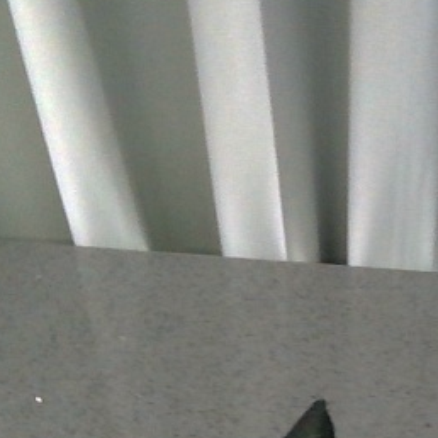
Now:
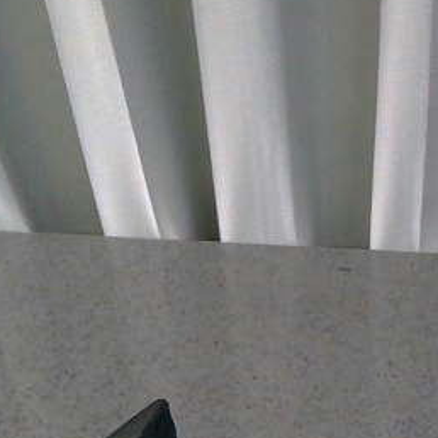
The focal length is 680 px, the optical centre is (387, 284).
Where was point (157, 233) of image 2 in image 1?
[283, 255]
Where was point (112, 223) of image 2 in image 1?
[235, 243]
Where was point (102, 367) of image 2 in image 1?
[264, 410]
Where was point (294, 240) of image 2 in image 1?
[430, 265]
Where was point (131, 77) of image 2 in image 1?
[279, 93]
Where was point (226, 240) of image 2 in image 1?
[356, 264]
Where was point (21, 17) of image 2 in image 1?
[160, 27]
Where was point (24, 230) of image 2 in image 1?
[143, 248]
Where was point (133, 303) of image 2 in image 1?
[277, 335]
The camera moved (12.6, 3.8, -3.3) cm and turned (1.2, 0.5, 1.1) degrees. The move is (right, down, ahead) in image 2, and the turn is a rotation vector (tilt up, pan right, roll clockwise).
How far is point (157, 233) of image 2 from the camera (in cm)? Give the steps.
Match in image 1: (283, 255)
Lens distortion: small
Without the rotation = (283, 255) rotated by (-1.2, -0.5, -1.1) degrees = (277, 271)
Shift in x = 277 - 157 = 120 px
Pixels from centre = 277 - 387 = -110 px
Depth = (focal length · move right - pixels from centre · move ahead) / shift = (680 · 12.6 - (-110) · (-3.3)) / 120 = (8568 - 363) / 120 = 8205 / 120 = 68.4 cm
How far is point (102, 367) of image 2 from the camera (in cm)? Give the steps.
Match in image 1: (264, 410)
Lens distortion: small
Without the rotation = (264, 410) rotated by (-1.2, -0.5, -1.1) degrees = (260, 427)
Shift in x = 260 - 102 = 158 px
Pixels from centre = 260 - 387 = -127 px
Depth = (focal length · move right - pixels from centre · move ahead) / shift = (680 · 12.6 - (-127) · (-3.3)) / 158 = (8568 - 419.1) / 158 = 8148.9 / 158 = 51.6 cm
